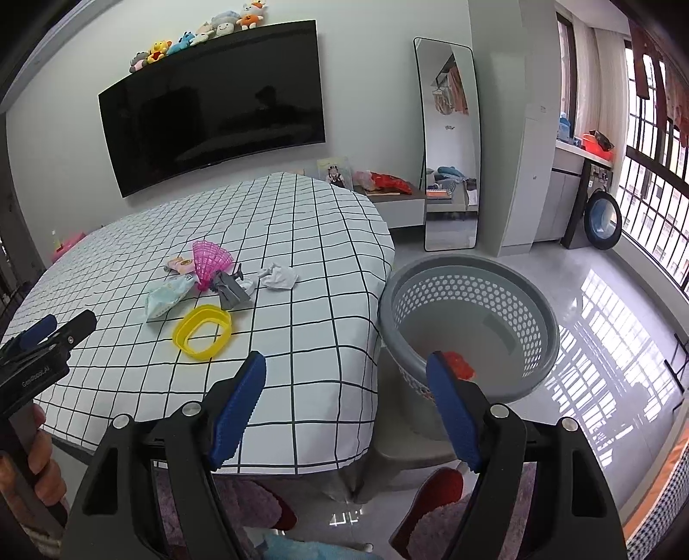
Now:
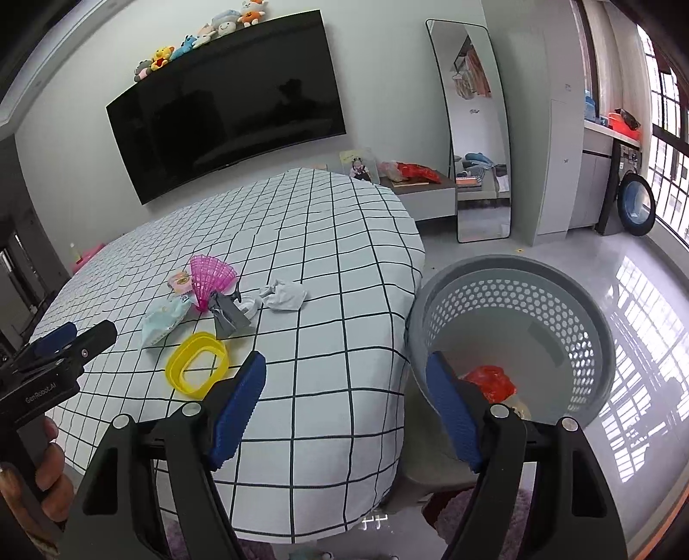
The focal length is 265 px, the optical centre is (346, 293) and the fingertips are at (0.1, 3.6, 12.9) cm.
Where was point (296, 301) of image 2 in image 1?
[289, 282]
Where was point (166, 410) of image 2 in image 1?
[171, 372]
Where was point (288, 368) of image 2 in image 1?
[285, 332]
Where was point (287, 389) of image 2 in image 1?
[285, 347]
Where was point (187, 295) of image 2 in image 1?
[190, 274]
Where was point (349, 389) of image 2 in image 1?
[336, 345]
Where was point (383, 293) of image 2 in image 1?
[361, 277]
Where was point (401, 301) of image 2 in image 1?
[375, 285]
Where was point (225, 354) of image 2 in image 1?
[227, 323]
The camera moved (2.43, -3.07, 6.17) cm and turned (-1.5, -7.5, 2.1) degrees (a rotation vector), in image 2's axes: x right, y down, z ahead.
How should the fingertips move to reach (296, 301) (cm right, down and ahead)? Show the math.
Match in image 1: (289, 282)
Lens distortion: small
With the camera's turn undone = (289, 282) rotated by (1.5, 7.5, -2.1) degrees = (324, 277)
Disparity in x = 324 - 296 = 28 px
Pixels from centre = 324 - 346 = -22 px
Depth = (focal length · move right - pixels from centre · move ahead) / disparity = (265 · 2.43 - (-22) · 6.17) / 28 = (643.95 - (-135.74)) / 28 = 779.69 / 28 = 27.8 cm
Right of the camera = (x - centre x) · depth / focal length = (296 - 346) · 27.8 / 265 = -5.2 cm
Down from the camera = (y - centre y) · depth / focal length = (301 - 293) · 27.8 / 265 = 0.8 cm
Offset = (right, down, depth) - fingertips = (-5.2, 0.8, 27.8) - (0.1, 3.6, 12.9) = (-5.3, -2.8, 14.9) cm
Would the fingertips close on that exact spot? no
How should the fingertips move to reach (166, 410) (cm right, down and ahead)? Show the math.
Match in image 1: (171, 372)
Lens distortion: too large to triangulate
Depth ≈ 20.5 cm
Right of the camera ≈ -18.4 cm
Down from the camera ≈ 11.9 cm
Offset = (right, down, depth) - fingertips = (-18.4, 11.9, 20.5) - (0.1, 3.6, 12.9) = (-18.5, 8.3, 7.6) cm
Would the fingertips close on that exact spot? no
